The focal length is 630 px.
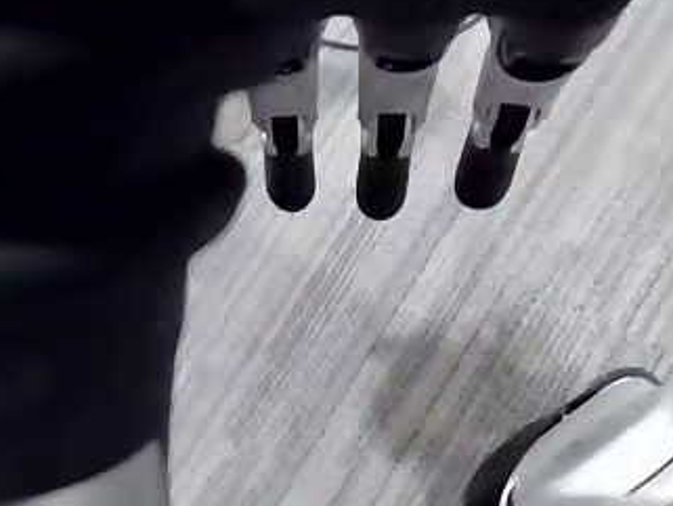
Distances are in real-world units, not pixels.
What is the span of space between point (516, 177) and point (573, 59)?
18.74 inches

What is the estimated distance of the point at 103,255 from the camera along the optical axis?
0.085m

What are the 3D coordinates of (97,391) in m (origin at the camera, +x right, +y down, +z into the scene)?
(-0.039, 0.023, 0.099)

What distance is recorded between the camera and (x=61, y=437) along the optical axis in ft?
0.328

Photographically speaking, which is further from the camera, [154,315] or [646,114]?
[646,114]

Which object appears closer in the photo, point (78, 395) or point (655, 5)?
point (78, 395)

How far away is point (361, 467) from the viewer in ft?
1.787

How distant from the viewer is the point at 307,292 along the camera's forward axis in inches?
23.81

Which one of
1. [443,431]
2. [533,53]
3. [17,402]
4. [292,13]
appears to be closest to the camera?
[292,13]

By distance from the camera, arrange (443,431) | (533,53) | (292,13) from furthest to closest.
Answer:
(443,431) → (533,53) → (292,13)

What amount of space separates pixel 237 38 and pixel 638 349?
554 millimetres

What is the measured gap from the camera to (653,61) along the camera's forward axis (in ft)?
2.060

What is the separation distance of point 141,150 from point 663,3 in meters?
0.680

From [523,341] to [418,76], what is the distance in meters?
0.420

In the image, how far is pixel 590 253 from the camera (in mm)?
581

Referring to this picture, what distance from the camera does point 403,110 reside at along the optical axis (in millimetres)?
206

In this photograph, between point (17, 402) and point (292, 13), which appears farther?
point (17, 402)

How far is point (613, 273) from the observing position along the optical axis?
573mm

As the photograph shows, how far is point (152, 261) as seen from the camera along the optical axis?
3.55 inches

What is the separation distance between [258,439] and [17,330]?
1.647ft

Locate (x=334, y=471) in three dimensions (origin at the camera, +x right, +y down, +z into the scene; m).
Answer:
(-0.002, 0.192, 0.545)

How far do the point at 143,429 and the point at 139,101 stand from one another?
0.206ft

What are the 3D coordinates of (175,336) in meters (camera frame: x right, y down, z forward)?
(-0.028, 0.014, 0.107)
